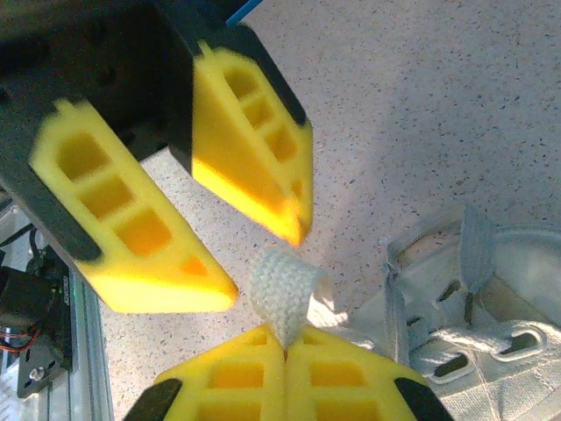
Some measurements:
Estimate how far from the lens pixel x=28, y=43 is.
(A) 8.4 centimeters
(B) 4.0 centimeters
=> (A) 8.4 centimeters
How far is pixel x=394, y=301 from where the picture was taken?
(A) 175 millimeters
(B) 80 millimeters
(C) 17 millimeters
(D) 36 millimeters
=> (A) 175 millimeters
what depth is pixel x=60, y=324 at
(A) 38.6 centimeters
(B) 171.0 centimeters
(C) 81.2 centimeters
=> (A) 38.6 centimeters
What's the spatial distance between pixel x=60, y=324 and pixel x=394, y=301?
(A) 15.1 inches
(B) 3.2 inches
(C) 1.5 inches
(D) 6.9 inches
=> (A) 15.1 inches
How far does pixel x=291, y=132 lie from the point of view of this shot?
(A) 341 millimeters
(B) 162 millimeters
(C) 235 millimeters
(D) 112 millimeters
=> (D) 112 millimeters
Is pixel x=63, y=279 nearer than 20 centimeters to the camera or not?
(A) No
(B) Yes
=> (A) No
